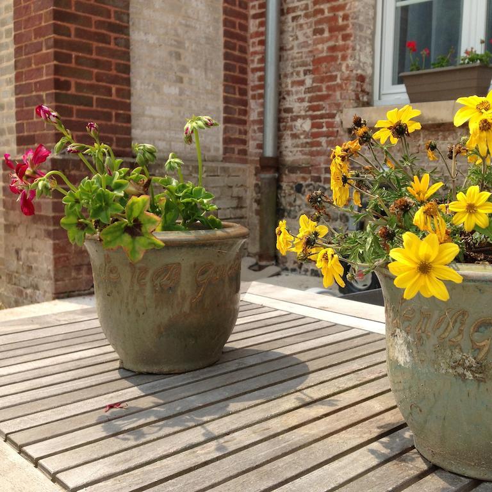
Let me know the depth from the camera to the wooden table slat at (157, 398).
115.3 cm
